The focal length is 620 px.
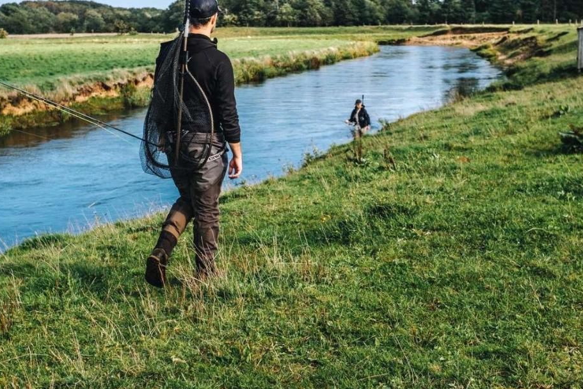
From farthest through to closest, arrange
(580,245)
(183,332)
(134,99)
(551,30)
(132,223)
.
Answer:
(551,30) → (134,99) → (132,223) → (580,245) → (183,332)

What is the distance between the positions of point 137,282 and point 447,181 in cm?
500

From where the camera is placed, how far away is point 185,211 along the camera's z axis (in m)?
5.80

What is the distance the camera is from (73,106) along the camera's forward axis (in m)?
29.4

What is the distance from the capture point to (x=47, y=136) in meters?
24.3

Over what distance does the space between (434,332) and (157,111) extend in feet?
10.1

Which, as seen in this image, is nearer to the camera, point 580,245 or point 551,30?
point 580,245

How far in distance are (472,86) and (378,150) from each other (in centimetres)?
1969

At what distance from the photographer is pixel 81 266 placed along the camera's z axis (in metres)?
6.88

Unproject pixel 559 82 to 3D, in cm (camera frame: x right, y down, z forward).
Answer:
(926, -385, 2137)

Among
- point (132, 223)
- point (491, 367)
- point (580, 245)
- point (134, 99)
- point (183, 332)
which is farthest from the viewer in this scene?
point (134, 99)

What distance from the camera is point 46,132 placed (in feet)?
82.3

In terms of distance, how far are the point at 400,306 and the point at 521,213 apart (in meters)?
2.80

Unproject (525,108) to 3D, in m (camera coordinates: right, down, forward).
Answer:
(6.03, -2.21, 15.93)

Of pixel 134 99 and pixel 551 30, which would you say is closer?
pixel 134 99

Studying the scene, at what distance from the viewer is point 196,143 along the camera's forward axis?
5520mm

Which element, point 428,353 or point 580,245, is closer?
point 428,353

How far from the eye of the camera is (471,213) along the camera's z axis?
24.3ft

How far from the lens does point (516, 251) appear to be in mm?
6177

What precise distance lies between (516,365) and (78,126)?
25424mm

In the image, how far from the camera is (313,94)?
33410 millimetres

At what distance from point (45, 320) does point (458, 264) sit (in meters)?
3.86

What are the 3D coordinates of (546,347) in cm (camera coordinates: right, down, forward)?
(182, 109, 439)
